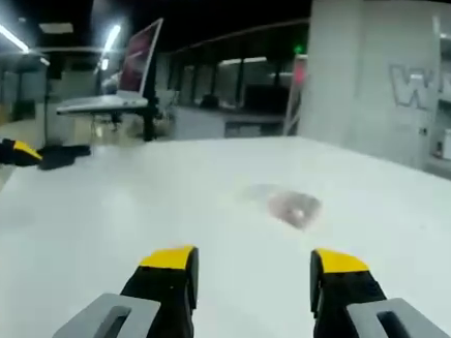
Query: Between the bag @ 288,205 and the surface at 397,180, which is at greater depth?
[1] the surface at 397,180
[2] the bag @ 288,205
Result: 1
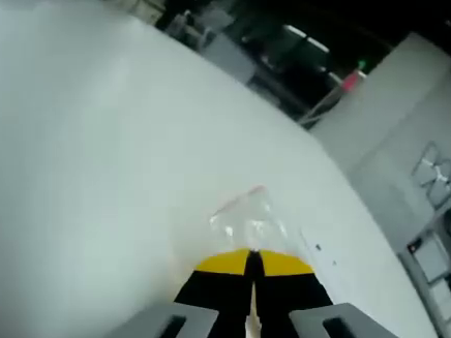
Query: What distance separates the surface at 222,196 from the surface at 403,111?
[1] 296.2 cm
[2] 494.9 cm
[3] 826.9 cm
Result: 1
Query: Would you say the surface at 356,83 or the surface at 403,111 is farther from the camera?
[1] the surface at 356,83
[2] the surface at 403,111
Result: 1
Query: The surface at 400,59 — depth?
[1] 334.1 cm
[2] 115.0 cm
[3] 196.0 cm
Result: 3
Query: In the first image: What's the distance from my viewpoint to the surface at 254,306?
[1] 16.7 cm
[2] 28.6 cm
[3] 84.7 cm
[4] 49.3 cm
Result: 1
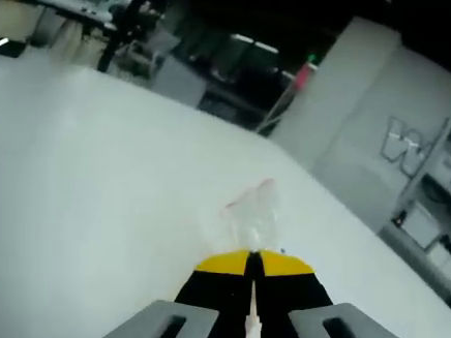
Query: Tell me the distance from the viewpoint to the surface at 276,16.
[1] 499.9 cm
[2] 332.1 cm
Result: 2
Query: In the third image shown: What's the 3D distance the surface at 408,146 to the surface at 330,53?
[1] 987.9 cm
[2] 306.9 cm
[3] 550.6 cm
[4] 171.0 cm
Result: 4
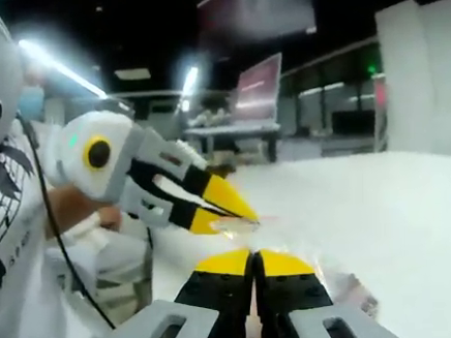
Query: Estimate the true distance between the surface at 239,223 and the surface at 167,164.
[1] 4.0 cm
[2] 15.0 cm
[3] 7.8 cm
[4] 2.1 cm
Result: 3
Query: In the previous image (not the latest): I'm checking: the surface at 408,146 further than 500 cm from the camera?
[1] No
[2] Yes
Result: 1
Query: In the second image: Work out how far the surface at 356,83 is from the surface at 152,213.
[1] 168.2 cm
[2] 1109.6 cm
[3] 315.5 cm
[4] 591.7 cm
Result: 3
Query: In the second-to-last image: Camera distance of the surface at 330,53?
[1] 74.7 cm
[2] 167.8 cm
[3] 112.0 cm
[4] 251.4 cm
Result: 4
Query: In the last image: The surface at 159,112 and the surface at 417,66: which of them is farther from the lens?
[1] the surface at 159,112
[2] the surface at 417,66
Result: 1
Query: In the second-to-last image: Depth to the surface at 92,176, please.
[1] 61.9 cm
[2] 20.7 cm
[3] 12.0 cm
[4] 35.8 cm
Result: 2
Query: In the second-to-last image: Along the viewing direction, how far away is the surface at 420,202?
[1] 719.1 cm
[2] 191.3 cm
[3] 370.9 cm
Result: 2
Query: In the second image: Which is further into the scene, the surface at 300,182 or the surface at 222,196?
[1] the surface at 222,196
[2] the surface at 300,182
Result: 2
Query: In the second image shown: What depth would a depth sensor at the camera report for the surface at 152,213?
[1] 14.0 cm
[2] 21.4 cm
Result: 1
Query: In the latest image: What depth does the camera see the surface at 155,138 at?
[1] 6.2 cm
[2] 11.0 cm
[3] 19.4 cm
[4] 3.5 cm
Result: 3
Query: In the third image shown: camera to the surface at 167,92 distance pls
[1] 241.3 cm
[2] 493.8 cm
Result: 1
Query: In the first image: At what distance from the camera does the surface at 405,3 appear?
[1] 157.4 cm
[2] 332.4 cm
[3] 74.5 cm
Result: 1
